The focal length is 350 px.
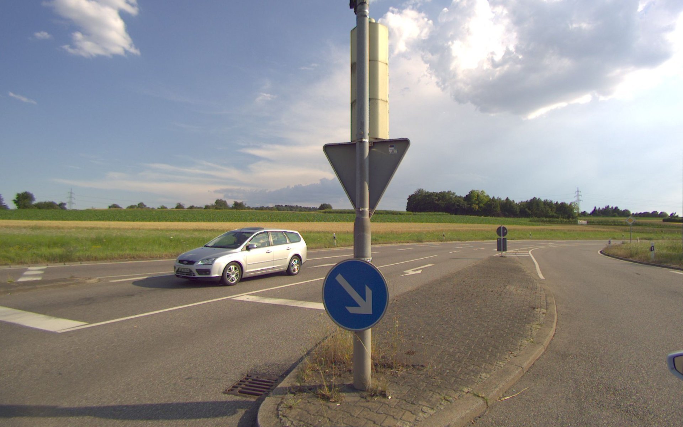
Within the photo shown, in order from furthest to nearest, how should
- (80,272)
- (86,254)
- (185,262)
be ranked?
(86,254), (80,272), (185,262)

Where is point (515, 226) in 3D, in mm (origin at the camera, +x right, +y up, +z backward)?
(32682, -1909, -66870)

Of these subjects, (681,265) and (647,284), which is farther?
(681,265)

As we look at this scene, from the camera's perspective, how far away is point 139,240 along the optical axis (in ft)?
59.7

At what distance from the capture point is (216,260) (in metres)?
9.01

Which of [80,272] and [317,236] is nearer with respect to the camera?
[80,272]

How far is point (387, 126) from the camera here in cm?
338

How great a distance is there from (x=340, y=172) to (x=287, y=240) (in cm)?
844

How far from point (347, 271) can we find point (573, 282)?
269 inches

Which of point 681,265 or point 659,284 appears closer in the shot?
point 659,284

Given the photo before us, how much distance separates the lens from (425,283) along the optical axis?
29.2 feet

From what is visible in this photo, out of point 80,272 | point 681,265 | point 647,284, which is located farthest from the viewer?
point 681,265

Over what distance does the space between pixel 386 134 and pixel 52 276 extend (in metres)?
11.2

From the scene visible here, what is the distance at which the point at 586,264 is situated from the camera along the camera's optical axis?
15.7 meters

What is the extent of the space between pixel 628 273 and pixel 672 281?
1977mm

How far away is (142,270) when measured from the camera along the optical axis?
11.4m

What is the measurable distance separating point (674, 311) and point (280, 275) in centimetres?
933

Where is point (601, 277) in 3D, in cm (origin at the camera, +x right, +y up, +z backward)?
(857, -196, -1166)

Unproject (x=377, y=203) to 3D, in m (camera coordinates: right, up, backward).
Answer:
(0.31, 0.11, -3.19)

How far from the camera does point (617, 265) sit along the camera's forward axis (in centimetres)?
1597

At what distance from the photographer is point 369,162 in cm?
325

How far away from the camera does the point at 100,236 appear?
17759 millimetres

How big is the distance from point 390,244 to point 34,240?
2255 cm
